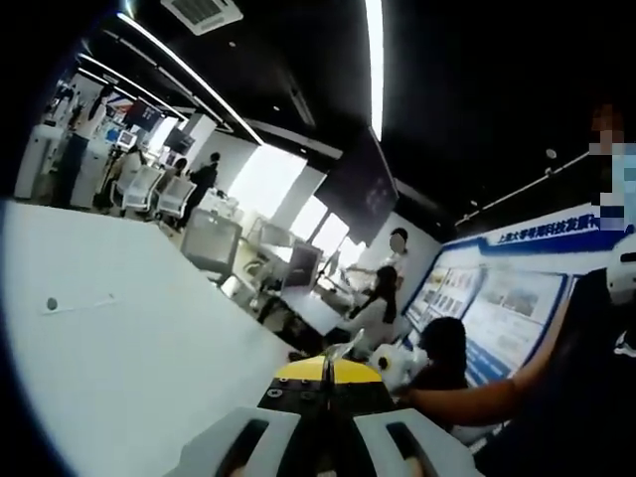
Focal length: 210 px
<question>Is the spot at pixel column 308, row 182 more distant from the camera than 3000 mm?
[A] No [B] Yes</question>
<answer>B</answer>
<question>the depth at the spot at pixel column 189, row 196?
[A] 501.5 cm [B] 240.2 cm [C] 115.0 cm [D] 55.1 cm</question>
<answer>B</answer>
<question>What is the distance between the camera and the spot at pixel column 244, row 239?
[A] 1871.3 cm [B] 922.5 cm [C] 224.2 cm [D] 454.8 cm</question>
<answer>D</answer>
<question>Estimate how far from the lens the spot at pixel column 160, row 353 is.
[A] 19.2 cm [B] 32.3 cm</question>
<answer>B</answer>
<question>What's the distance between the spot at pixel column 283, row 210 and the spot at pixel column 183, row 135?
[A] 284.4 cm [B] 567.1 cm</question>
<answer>A</answer>
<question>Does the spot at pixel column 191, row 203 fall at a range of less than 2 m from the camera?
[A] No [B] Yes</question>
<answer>A</answer>
